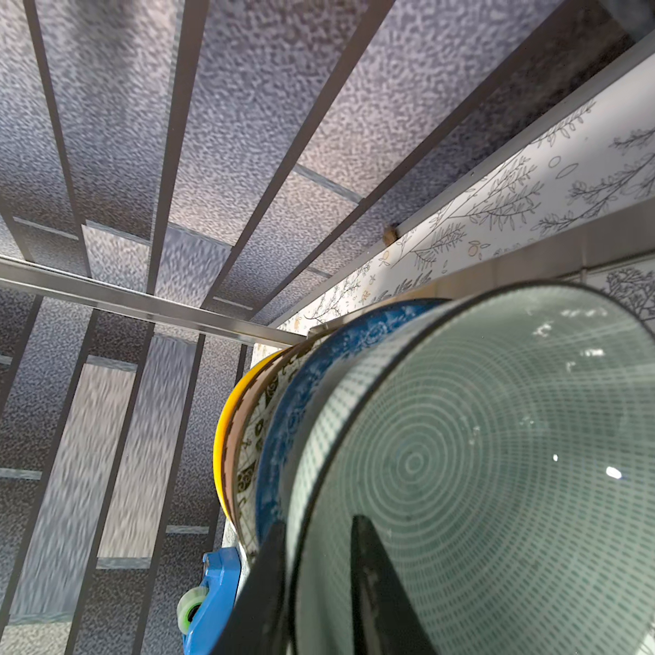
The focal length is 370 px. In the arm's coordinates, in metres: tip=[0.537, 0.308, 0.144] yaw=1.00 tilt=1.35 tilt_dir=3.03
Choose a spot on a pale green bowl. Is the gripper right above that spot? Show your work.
Pale green bowl: at (496, 453)
Spot straight below the gripper: (466, 551)
Offset right in the picture ≈ 0.015 m
Offset up in the picture ≈ 0.024 m
Picture right, in the arm's axes = (cos(yaw), sin(yaw)) = (cos(1.00), sin(1.00)) = (0.540, 0.841)
Picture up, in the arm's axes = (-sin(yaw), cos(yaw)) = (-0.841, 0.540)
Move = offset right × picture right + offset up × picture up = 0.015 × (0.540, 0.841) + 0.024 × (-0.841, 0.540) = (-0.012, 0.026) m
New position = tip + move = (0.537, 0.308) + (-0.012, 0.026) = (0.525, 0.334) m
Length of the move = √((-0.012)² + 0.026²) = 0.029 m
Lined up (within 0.02 m)? 0.029 ≥ 0.02, so no
